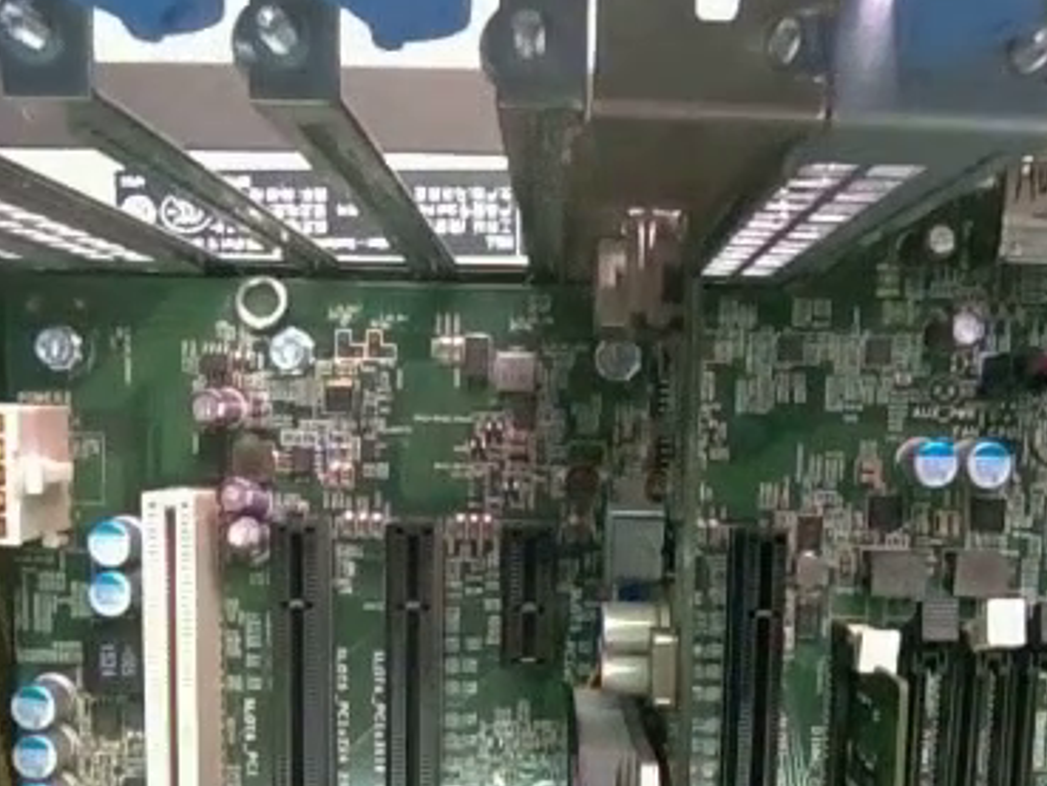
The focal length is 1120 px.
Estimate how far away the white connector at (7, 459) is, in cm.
17.7
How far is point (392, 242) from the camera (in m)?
0.17
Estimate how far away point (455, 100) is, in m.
0.10
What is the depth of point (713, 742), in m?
0.20
